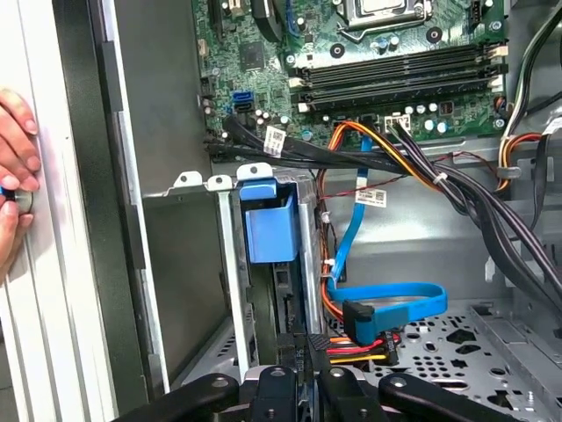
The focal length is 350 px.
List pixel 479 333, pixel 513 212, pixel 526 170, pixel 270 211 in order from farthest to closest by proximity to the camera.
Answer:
1. pixel 479 333
2. pixel 526 170
3. pixel 513 212
4. pixel 270 211

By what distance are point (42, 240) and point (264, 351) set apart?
330mm

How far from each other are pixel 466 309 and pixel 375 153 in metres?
0.169

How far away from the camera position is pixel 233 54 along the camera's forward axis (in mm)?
301

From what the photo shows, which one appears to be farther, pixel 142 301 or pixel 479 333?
pixel 479 333

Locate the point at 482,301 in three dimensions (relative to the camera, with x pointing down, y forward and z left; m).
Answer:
(0.075, 0.303, -0.178)

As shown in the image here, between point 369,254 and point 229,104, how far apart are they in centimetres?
18.4

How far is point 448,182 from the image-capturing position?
231mm

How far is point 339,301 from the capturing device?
0.749 feet

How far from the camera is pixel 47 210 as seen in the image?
1.244 feet

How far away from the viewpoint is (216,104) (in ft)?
1.013

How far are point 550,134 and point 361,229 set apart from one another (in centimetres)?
15.4

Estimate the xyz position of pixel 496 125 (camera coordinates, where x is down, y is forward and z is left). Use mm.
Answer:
(-71, 268, -169)

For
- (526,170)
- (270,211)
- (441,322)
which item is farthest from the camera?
(441,322)

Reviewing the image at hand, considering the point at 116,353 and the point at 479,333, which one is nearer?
the point at 116,353

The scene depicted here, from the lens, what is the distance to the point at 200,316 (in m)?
0.269

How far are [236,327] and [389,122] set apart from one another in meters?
0.185

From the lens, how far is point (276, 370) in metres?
0.116

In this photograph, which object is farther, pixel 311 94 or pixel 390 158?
pixel 311 94

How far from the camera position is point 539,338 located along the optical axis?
0.248 metres

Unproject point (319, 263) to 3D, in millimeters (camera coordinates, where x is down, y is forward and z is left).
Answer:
(29, 217, -25)

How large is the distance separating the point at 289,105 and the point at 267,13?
0.081 m

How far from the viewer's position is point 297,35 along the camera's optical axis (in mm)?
276
